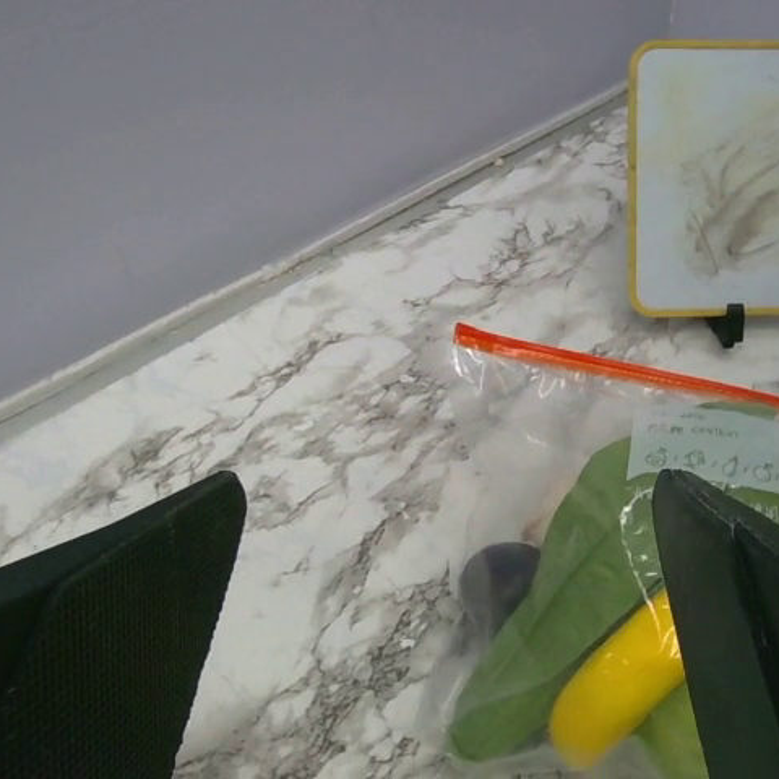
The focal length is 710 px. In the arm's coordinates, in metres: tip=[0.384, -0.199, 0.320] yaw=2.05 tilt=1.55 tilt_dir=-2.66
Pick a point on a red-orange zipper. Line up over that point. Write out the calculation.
Red-orange zipper: at (477, 344)
Spot straight below the gripper: (446, 776)
Gap right in the picture ≈ 0.014 m
Gap up in the picture ≈ 0.217 m
Picture right, in the arm's axes = (cos(yaw), sin(yaw)) = (cos(2.05), sin(2.05)) = (-0.461, 0.887)
Picture up, in the arm's axes = (-sin(yaw), cos(yaw)) = (-0.887, -0.461)
Move = gap right * picture right + gap up * picture up = 0.014 * (-0.461, 0.887) + 0.217 * (-0.887, -0.461) = (-0.199, -0.088) m
Target = tip + move = (0.384, -0.199) + (-0.199, -0.088) = (0.185, -0.287) m
Distance to move = sqrt((-0.199)^2 + (-0.088)^2) = 0.218 m
Lined up already (within 0.02 m)? 0.218 >= 0.02, so no
